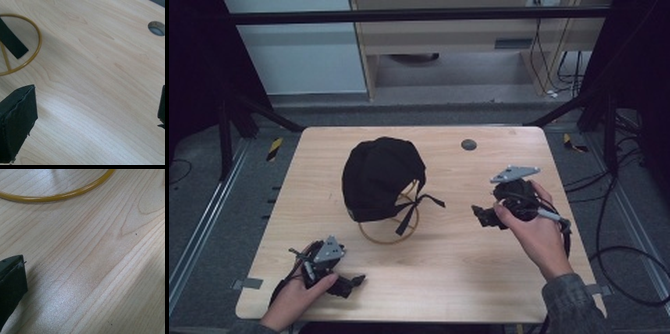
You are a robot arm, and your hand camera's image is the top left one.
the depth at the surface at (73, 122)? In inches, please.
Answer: It's 9.4 inches away.
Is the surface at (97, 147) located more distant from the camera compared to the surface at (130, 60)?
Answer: No
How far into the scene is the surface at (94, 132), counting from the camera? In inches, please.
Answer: 9.3 inches.
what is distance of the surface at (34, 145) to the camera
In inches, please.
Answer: 8.7 inches, roughly.
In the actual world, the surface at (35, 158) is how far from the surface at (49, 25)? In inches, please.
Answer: I get 10.2 inches.
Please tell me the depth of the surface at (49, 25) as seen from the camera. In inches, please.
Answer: The surface at (49, 25) sits about 12.9 inches away.
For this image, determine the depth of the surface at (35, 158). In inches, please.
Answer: Estimated at 8.4 inches.
